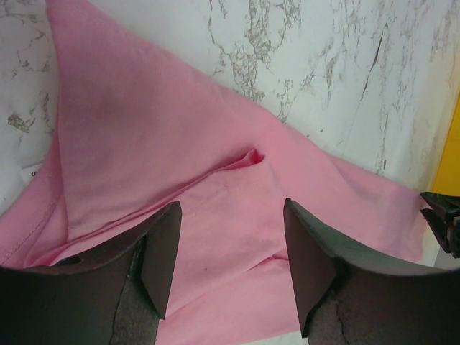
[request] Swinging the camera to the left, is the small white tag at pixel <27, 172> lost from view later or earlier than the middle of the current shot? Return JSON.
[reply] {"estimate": "later"}
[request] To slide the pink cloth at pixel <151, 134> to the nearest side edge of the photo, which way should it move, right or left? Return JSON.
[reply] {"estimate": "left"}
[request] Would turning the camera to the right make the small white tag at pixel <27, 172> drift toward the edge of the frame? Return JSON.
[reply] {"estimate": "yes"}
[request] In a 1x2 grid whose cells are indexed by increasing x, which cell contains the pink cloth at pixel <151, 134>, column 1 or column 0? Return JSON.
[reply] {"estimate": "column 0"}
